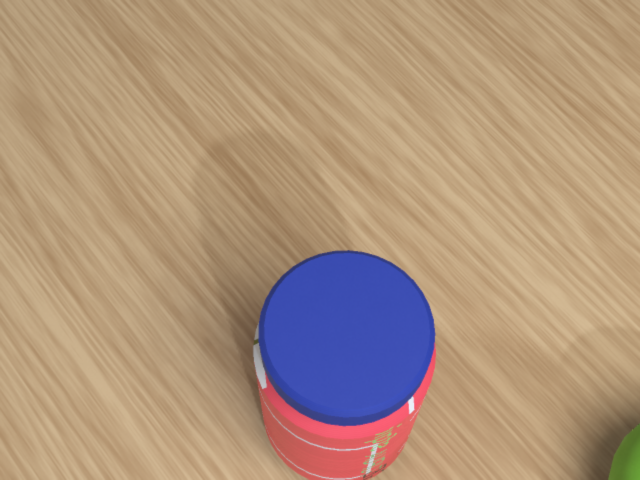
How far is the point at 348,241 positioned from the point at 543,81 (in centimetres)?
13.6

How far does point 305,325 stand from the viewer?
0.975ft

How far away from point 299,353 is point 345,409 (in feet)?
0.076

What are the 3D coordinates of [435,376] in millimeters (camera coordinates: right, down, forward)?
(50, 59, 398)

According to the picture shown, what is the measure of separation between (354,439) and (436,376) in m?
0.104

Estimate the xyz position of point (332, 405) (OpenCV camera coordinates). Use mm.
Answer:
(4, 52, 286)

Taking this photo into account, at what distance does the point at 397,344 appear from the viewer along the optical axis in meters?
0.295

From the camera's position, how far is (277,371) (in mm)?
290

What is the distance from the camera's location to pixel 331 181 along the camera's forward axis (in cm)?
44.0

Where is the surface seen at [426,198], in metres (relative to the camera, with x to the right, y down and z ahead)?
(0.051, -0.020, 0.437)

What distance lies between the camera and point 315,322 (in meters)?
0.298

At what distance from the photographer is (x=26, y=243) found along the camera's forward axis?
16.68 inches

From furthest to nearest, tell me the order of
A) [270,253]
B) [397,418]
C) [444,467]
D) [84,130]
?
[84,130]
[270,253]
[444,467]
[397,418]

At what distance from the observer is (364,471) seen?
354 mm

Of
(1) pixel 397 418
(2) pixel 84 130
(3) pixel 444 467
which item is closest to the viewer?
(1) pixel 397 418

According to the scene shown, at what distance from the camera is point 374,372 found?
0.291 metres

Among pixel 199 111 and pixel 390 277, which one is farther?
pixel 199 111

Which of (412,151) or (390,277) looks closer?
(390,277)

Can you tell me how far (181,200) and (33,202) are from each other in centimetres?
7.0

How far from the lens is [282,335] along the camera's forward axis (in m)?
0.296

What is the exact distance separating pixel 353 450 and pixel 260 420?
0.266ft

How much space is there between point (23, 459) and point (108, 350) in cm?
5.6
